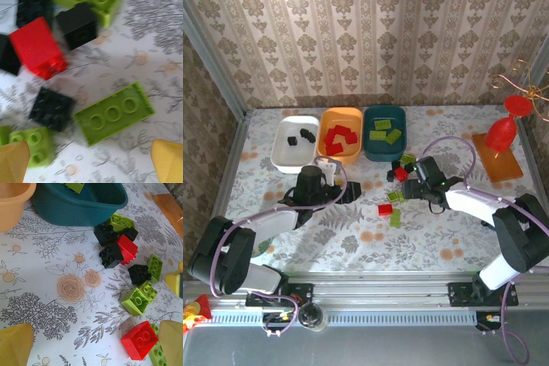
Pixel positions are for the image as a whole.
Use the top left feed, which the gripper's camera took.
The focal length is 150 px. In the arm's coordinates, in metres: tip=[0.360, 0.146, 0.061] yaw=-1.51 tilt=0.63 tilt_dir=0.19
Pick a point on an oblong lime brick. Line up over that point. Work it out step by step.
Oblong lime brick: at (114, 113)
Where the gripper would land: (93, 140)
Gap right in the picture ≈ 0.018 m
Gap up in the picture ≈ 0.023 m
Picture right, in the arm's axes = (cos(yaw), sin(yaw)) = (cos(-1.51), sin(-1.51)) = (0.061, -0.998)
Picture up, in the arm's axes = (-sin(yaw), cos(yaw)) = (0.998, 0.061)
Move = gap right × picture right + gap up × picture up = 0.018 × (0.061, -0.998) + 0.023 × (0.998, 0.061) = (0.024, -0.017) m
New position = tip + move = (0.360, 0.146) + (0.024, -0.017) = (0.384, 0.129) m
Length of the move = √(0.024² + (-0.017)²) = 0.029 m
Lined up already (within 0.02 m)? 0.029 ≥ 0.02, so no
